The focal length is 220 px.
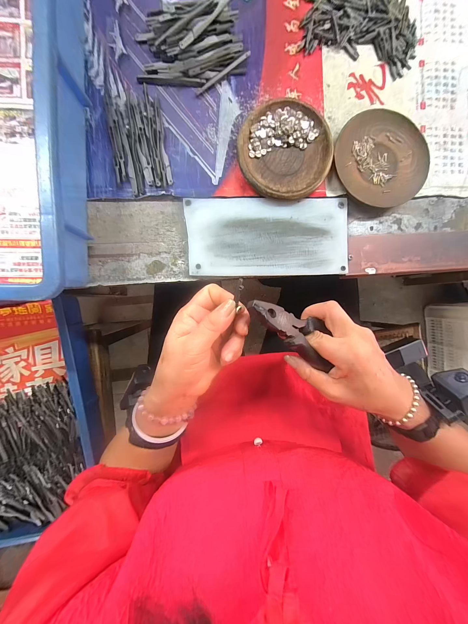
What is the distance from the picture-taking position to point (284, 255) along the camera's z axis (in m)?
0.276

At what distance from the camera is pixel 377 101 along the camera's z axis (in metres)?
0.286

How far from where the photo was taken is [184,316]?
0.219m

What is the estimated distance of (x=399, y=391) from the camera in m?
0.230

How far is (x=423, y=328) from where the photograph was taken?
3.323 feet

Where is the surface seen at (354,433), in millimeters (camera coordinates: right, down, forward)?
(215, 216, 400)

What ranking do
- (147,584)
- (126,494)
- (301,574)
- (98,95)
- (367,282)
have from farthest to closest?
(367,282) → (98,95) → (126,494) → (301,574) → (147,584)

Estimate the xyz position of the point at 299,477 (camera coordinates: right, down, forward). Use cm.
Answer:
(6.9, 17.3, 23.5)

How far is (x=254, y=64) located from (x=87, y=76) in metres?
0.200

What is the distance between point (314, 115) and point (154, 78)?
194 millimetres

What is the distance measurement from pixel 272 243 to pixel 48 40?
0.262 m

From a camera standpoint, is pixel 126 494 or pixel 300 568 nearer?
pixel 300 568

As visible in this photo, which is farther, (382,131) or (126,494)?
(382,131)

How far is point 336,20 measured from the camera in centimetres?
27.2

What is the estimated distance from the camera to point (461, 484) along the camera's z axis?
0.770 feet

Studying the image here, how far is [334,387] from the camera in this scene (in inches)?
9.09

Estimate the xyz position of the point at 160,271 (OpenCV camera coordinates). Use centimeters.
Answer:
(-9.1, -5.0, 27.6)

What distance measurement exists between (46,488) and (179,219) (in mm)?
506

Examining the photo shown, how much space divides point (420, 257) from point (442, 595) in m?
0.313

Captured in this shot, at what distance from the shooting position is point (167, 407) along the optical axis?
0.754 feet

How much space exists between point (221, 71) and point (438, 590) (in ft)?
1.673

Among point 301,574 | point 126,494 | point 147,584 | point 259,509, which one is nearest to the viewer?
point 147,584
